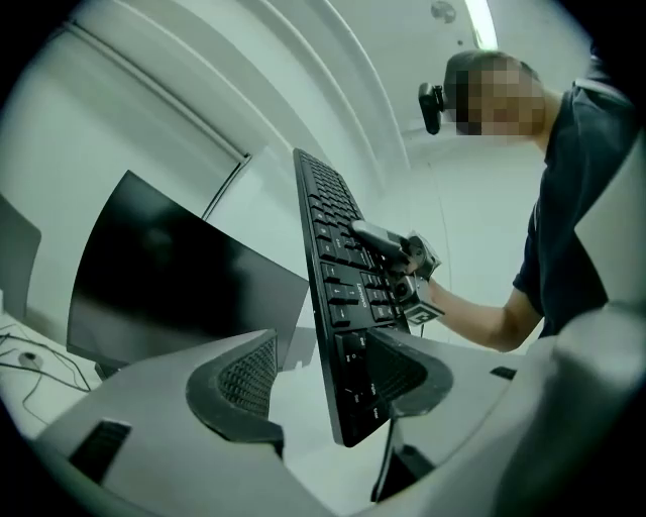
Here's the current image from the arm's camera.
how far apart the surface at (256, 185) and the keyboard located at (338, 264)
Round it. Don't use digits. seventy centimetres
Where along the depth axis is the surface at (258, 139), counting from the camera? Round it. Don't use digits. sixty-one centimetres
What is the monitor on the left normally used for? It is used to display images and text from a computer.
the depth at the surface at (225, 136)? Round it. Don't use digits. fifty-six centimetres
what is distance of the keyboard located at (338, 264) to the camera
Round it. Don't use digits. twelve centimetres
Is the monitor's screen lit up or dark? Dark
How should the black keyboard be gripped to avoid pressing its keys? By the edges of its frame
